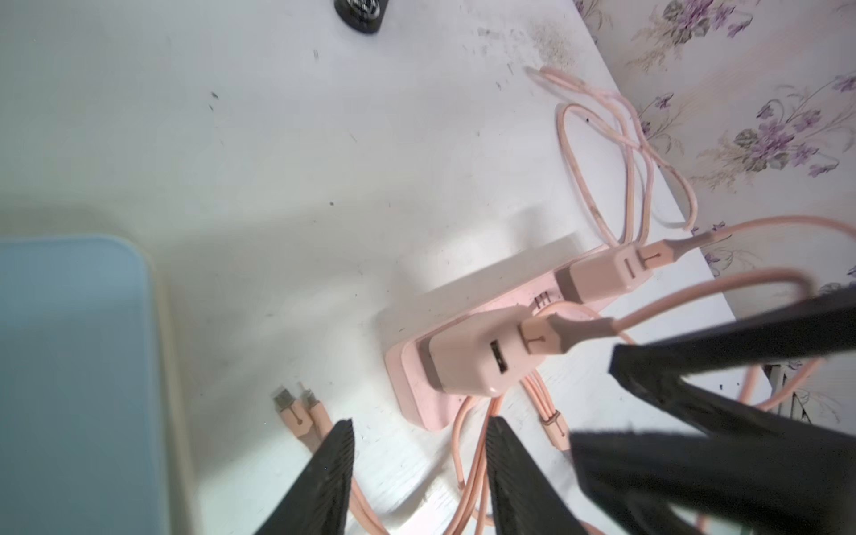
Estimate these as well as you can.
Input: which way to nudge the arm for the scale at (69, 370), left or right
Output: Left
